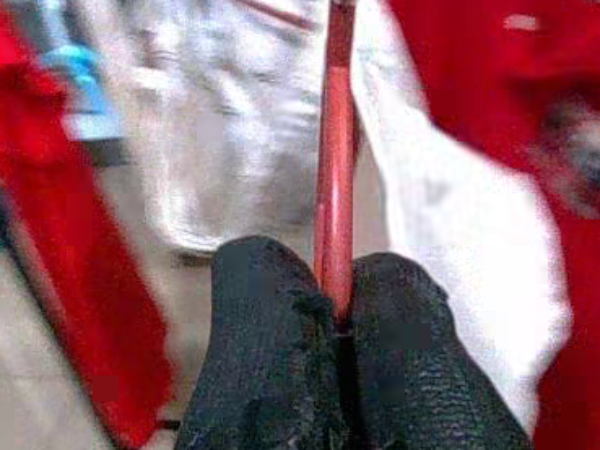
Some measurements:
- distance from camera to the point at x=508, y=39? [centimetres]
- Along the camera's viewing axis, the point at x=508, y=39 is 49.8 cm out.
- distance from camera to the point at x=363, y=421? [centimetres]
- Along the camera's viewing axis, the point at x=363, y=421 is 6.9 cm out.
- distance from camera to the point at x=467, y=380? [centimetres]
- Along the camera's viewing axis, the point at x=467, y=380 is 6.7 cm out.
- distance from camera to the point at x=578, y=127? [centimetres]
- Along the camera's viewing axis, the point at x=578, y=127 is 49.0 cm out.
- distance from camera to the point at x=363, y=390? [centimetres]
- Along the camera's viewing axis, the point at x=363, y=390 is 7.0 cm out.
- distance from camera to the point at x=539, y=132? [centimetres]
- Along the camera's viewing axis, the point at x=539, y=132 is 52.1 cm out.
